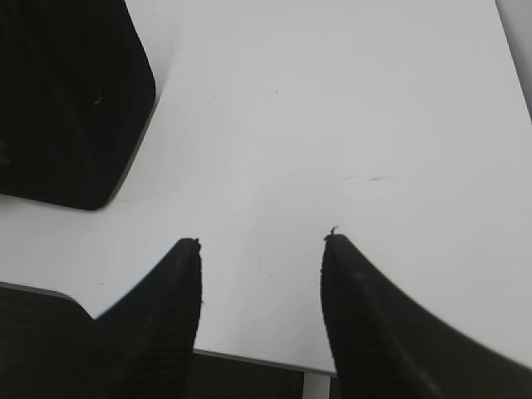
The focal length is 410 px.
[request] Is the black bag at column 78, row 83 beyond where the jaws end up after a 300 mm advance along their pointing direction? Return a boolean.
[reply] false
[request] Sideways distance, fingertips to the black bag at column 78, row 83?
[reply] 14.3 cm left
